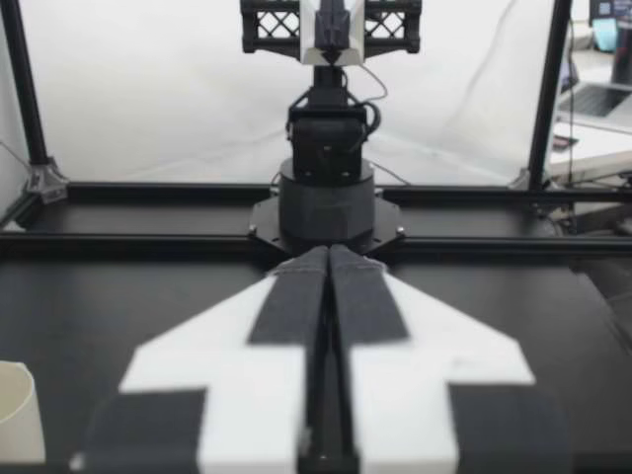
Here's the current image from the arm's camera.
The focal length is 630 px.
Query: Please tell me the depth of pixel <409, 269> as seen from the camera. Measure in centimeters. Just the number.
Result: 73.3
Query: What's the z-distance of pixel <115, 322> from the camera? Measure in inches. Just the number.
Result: 24.9
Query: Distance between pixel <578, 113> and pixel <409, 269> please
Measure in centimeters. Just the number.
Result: 72.9
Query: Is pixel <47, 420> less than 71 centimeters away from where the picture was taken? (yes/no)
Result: yes
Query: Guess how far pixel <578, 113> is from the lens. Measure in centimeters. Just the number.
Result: 127.0
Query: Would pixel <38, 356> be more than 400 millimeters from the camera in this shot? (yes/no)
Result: yes
